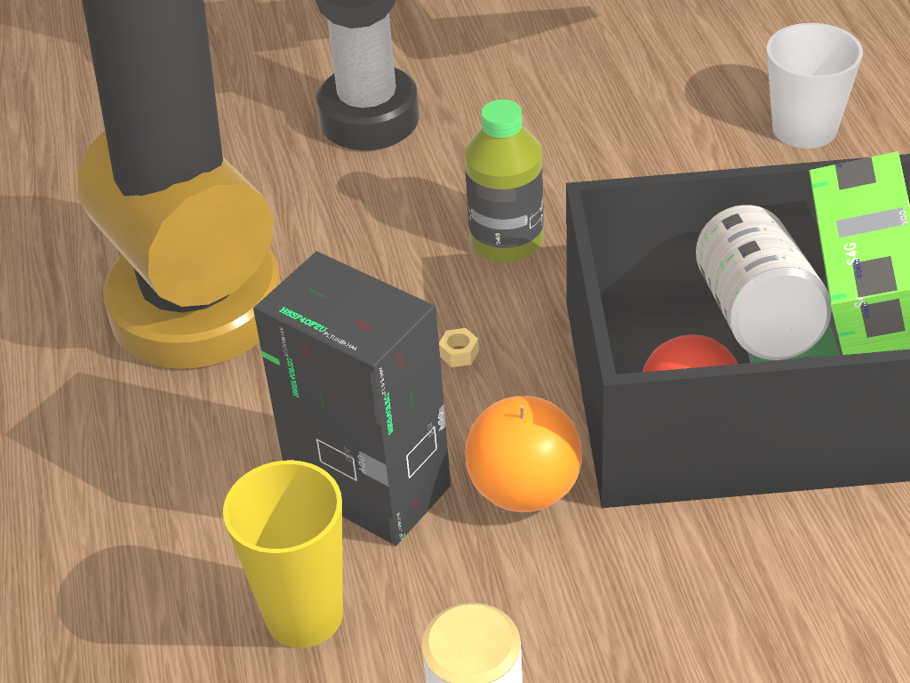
[request] Can you estimate how far the can at pixel (762, 283) is from the point at (714, 247) (cm)? Round it. Answer in JSON.
[reply] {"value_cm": 8}
[request] Depth reading at the nut at pixel (456, 341) (cm)? Round it. Answer in JSON.
[reply] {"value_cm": 121}
[request] What depth would a depth sensor at the camera report for the point at (703, 231) (cm)? Round it. Answer in JSON.
[reply] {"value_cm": 115}
[request] Find the difference in distance from the camera, the bottle at pixel (504, 186) versus the box at pixel (358, 390). I need it in cm. Round it. Answer in JSON.
[reply] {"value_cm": 23}
[request] Say the depth of the can at pixel (762, 283). I need it in cm. Round it. Answer in JSON.
[reply] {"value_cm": 104}
[request] what is distance between the bottle at pixel (504, 186) and the point at (124, 319)
I need it in cm. Round it. Answer in JSON.
[reply] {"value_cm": 30}
